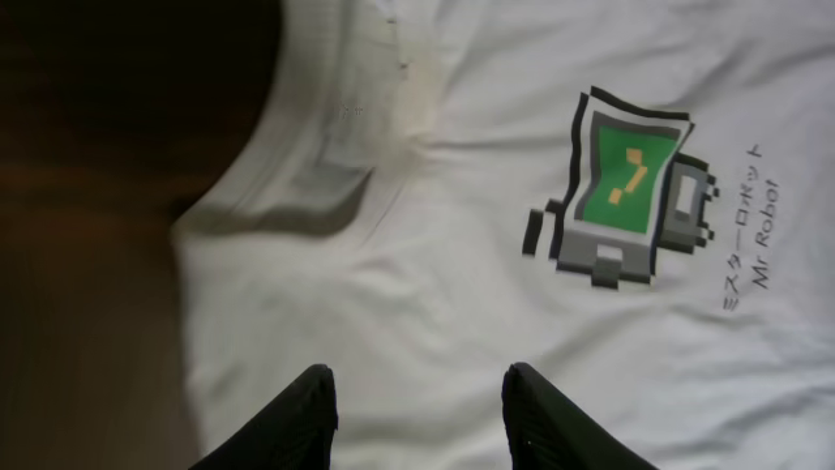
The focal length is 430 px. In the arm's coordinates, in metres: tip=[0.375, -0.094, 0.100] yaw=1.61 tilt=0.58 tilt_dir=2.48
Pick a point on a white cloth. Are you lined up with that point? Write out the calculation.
White cloth: pixel (419, 115)
Spot straight below the gripper: (326, 304)
Gap right in the picture ≈ 0.044 m
Gap up in the picture ≈ 0.090 m
Picture right, in the arm's axes = (cos(yaw), sin(yaw)) = (cos(1.61), sin(1.61)) = (-0.039, 0.999)
Picture up, in the arm's axes = (-sin(yaw), cos(yaw)) = (-0.999, -0.039)
Move = gap right × picture right + gap up × picture up = 0.044 × (-0.039, 0.999) + 0.090 × (-0.999, -0.039) = (-0.092, 0.040) m
Goal = tip + move = (0.375, -0.094) + (-0.092, 0.040) = (0.283, -0.054) m
Distance to move = √((-0.092)² + 0.040²) = 0.100 m
Lined up (within 0.02 m)? 0.100 ≥ 0.02, so no
